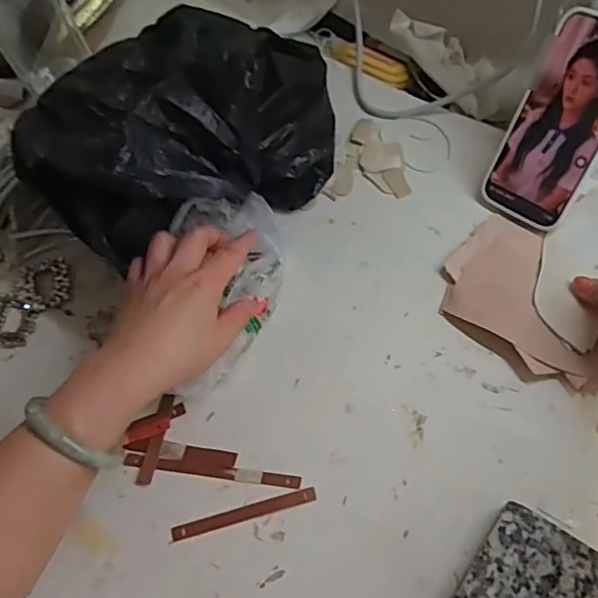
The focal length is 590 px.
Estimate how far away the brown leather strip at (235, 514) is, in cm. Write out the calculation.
Edge pixels: (171, 536), (315, 492)
Actual size ≈ 11.2 cm
Apparent size = √((315 - 171)² + (536 - 492)²) = 151 px
Distance = focal length × actual size / apparent size = 590 × 11.2 / 151 = 43.8 cm
